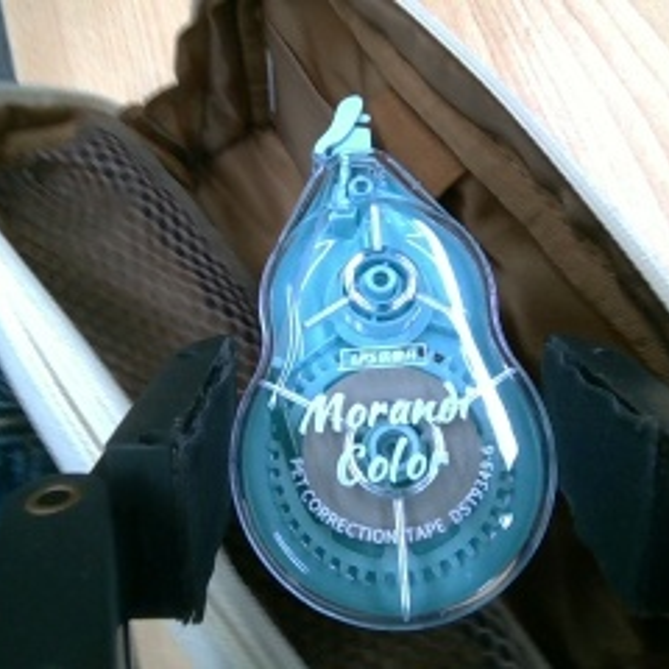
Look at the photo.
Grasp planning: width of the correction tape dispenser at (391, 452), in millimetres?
approximately 43 millimetres

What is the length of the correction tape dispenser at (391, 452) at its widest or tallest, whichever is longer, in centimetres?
approximately 6.4 centimetres

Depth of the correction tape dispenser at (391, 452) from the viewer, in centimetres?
approximately 8.9 centimetres

